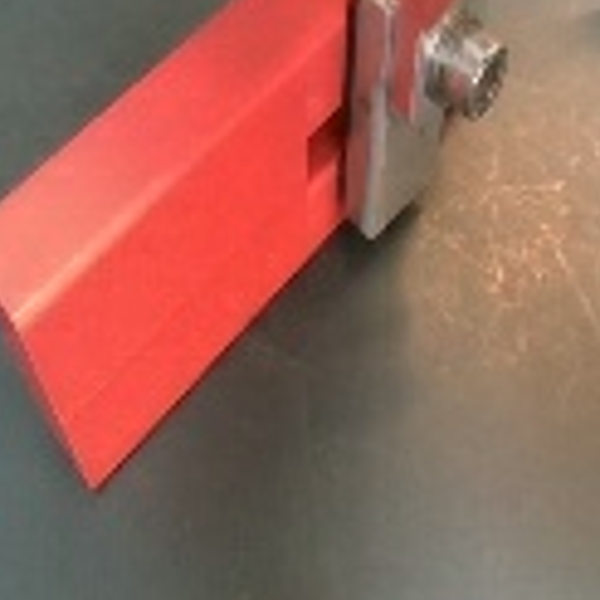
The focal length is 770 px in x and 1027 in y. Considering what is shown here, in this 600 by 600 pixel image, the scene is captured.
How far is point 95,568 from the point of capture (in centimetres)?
12.3

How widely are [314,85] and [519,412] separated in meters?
0.056

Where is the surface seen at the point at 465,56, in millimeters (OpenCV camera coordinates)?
(26, -28, 119)

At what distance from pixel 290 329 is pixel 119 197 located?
42 mm

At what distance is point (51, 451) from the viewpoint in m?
0.131

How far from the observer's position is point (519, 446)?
13.4 cm

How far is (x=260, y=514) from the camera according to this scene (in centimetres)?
12.8

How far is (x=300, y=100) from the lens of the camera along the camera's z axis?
0.126 meters

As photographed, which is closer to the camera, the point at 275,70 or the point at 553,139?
the point at 275,70

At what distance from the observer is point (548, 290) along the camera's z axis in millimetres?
147

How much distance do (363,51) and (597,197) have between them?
6.0cm

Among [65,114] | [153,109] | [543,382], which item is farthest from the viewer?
[65,114]

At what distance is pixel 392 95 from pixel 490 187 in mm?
38

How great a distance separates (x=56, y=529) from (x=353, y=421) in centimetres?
5.2

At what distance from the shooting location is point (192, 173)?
0.116 m

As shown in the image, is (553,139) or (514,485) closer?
(514,485)

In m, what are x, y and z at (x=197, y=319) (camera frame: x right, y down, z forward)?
(-0.018, 0.003, 0.132)

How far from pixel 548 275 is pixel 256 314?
0.057 meters

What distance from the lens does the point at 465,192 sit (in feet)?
0.509

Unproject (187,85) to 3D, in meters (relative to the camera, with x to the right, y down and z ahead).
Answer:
(-0.018, -0.025, 0.119)

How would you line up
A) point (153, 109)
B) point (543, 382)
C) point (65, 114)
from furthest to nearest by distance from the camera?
point (65, 114) > point (543, 382) > point (153, 109)

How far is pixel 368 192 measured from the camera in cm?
14.0

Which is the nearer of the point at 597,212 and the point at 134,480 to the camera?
the point at 134,480
